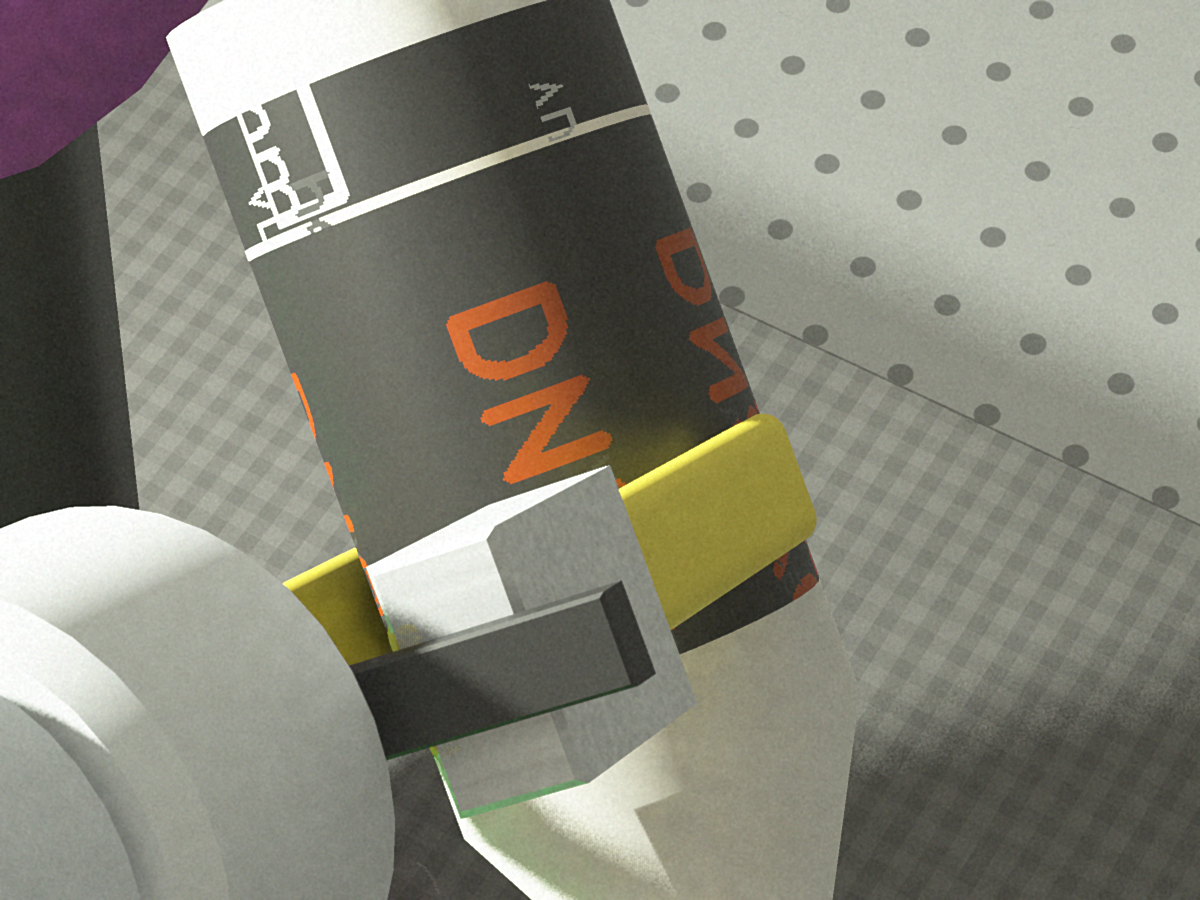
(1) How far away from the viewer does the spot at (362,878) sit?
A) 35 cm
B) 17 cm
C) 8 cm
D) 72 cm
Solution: A
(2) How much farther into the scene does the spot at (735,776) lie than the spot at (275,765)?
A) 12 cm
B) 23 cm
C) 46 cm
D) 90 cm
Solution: A
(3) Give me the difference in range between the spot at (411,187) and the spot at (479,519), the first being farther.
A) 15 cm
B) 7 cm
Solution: B
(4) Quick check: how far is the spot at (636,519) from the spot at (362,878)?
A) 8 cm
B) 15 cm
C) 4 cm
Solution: A
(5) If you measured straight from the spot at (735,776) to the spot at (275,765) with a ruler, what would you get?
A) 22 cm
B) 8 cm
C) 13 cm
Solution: C
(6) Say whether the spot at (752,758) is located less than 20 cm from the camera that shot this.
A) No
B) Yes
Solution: A
